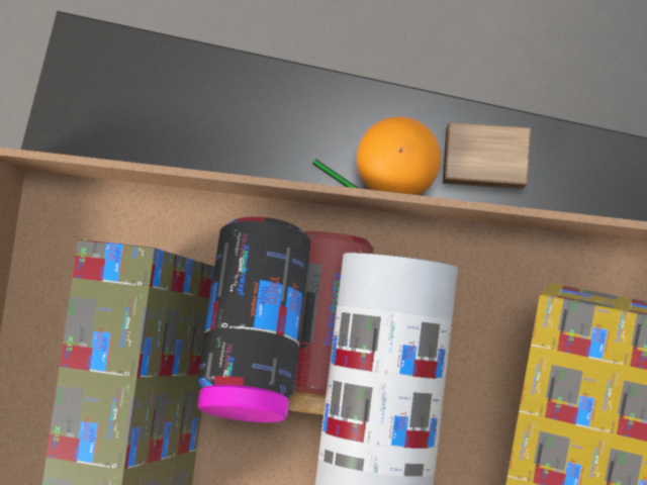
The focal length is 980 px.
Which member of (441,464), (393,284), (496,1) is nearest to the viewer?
(393,284)

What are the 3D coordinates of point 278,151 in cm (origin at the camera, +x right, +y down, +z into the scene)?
(-3.9, -8.0, 86.0)

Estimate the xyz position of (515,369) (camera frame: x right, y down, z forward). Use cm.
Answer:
(16.2, 10.8, 83.2)

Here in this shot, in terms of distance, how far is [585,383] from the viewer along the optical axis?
0.700 m

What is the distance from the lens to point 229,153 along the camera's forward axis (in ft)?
2.825

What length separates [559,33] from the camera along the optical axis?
1.622 metres

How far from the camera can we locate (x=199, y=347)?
805 millimetres

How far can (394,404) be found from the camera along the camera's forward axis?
2.300ft

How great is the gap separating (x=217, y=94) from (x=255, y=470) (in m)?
0.328

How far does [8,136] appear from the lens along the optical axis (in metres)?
1.633

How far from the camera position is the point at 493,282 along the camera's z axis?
0.840m

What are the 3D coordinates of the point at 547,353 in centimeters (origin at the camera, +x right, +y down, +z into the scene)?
(16.1, 8.0, 70.7)

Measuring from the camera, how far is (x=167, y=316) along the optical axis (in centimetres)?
72.7

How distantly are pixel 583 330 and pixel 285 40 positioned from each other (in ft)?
3.444

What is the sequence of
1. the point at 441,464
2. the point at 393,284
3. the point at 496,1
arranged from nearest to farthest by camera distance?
the point at 393,284
the point at 441,464
the point at 496,1

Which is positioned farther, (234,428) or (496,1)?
(496,1)

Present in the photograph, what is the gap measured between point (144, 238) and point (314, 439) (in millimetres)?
227

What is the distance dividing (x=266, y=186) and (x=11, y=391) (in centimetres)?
28.7

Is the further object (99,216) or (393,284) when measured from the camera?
(99,216)

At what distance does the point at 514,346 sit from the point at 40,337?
40.6 cm

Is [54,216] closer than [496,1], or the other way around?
[54,216]

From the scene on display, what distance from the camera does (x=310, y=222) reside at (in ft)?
2.787

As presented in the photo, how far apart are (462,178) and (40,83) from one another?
0.381 m
